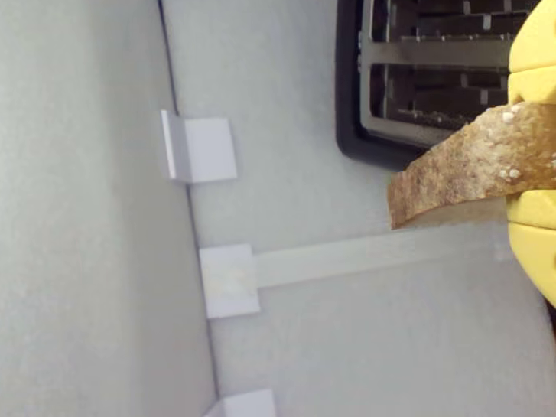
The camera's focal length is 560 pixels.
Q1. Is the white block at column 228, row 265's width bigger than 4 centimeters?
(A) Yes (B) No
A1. (A)

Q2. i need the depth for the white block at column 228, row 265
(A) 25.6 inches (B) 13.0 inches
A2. (A)

